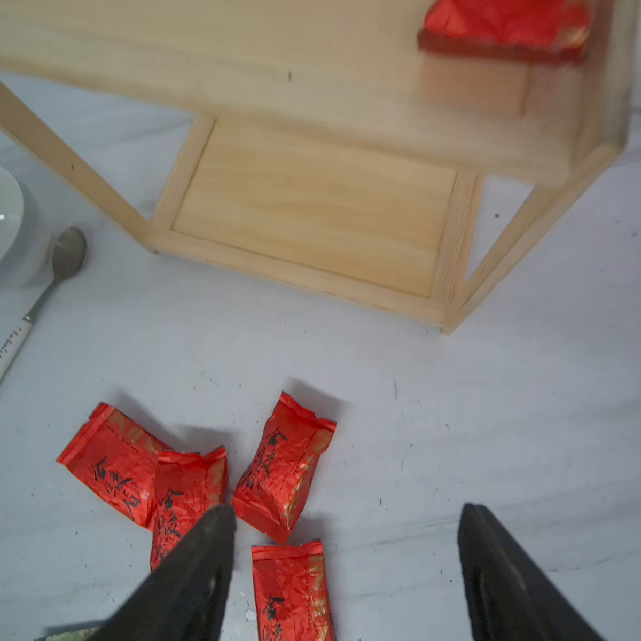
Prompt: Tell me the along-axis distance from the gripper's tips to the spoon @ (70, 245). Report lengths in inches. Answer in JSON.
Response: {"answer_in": 11.8}

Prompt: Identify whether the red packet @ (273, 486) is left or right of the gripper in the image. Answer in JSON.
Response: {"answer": "left"}

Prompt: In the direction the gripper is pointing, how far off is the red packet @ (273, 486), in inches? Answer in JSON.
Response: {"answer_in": 5.3}

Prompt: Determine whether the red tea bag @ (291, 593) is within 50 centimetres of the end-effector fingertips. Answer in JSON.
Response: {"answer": true}

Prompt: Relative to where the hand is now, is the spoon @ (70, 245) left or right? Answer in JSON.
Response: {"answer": "left"}

